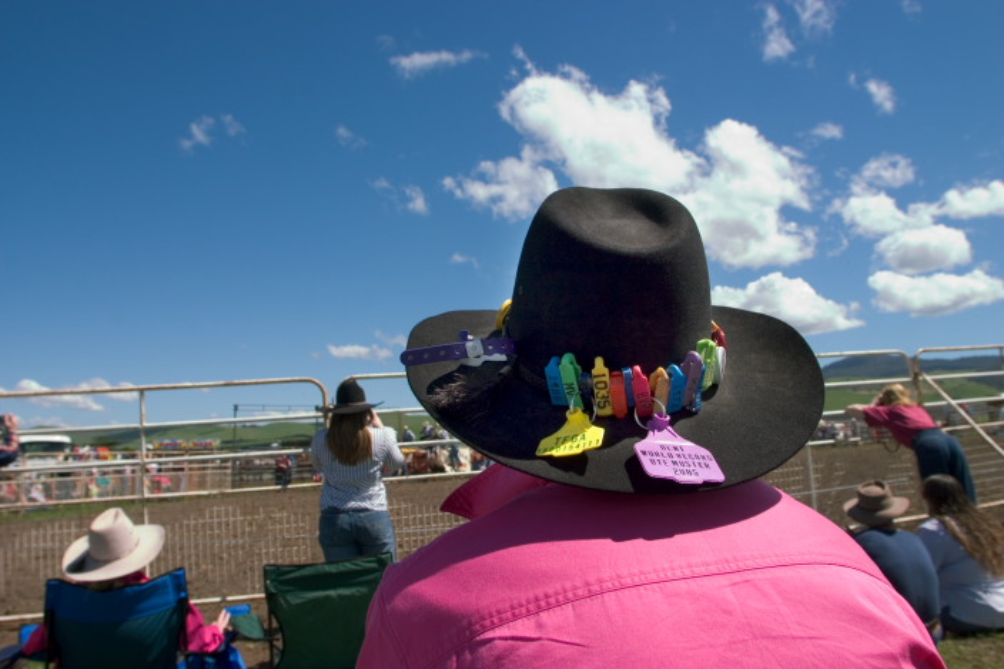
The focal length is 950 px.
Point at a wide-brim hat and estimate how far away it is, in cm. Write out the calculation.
Position in the image: (628, 324)
Opposite edges: (419, 324), (822, 378)
Size in the image = √((822 - 419)² + (378 - 324)²) = 407 px
True size ≈ 37.5 cm
Depth = focal length × true size / size in the image = 950 × 37.5 / 407 = 87.5 cm
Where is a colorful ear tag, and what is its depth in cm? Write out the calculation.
Position in the image: (675, 455)
Opposite edges: (645, 438), (722, 481)
Size in the image = √((722 - 645)² + (481 - 438)²) = 88 px
True size ≈ 7.2 cm
Depth = focal length × true size / size in the image = 950 × 7.2 / 88 = 77.7 cm
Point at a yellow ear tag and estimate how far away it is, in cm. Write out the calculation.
Position in the image: (572, 437)
Opposite edges: (536, 452), (602, 428)
Size in the image = √((602 - 536)² + (452 - 428)²) = 70 px
True size ≈ 5.9 cm
Depth = focal length × true size / size in the image = 950 × 5.9 / 70 = 80.1 cm
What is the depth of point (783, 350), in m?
1.009
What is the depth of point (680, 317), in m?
0.873
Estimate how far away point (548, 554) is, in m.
0.716
